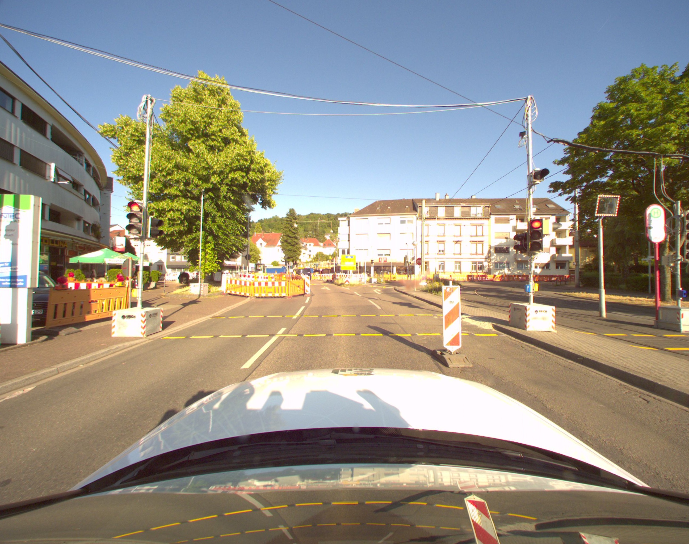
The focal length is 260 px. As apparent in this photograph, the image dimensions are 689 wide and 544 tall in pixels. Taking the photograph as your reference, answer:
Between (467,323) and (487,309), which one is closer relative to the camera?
(467,323)

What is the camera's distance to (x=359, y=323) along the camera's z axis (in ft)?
25.0

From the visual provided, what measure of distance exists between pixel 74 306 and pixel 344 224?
151 feet

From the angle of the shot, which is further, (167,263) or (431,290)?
(167,263)

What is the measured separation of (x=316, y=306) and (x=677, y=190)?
57.6 ft

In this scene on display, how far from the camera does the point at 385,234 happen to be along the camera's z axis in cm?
4899

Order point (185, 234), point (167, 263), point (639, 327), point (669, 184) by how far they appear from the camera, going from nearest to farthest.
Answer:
point (639, 327), point (669, 184), point (185, 234), point (167, 263)

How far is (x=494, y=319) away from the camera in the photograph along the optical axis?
7.59 metres

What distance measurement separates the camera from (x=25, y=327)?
5358mm

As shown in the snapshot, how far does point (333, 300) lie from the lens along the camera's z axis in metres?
13.5

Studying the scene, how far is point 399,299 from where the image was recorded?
1383cm

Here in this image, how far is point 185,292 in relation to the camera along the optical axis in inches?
604

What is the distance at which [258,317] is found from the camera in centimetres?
883

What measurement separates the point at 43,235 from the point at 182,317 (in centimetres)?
411

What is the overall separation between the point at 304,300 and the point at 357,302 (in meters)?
3.16

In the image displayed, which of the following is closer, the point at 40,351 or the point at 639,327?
the point at 40,351

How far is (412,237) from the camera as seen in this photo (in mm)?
47930

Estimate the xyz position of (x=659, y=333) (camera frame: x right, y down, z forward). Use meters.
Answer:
(8.18, 1.65, 6.80)

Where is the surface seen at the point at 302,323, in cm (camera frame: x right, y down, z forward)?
(-139, 154, 758)

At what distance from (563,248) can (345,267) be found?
43638mm

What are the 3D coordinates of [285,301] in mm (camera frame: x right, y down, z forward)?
(-3380, 1615, 13637)

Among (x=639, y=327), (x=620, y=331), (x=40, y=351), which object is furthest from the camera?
(x=639, y=327)

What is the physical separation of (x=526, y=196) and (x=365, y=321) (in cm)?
552
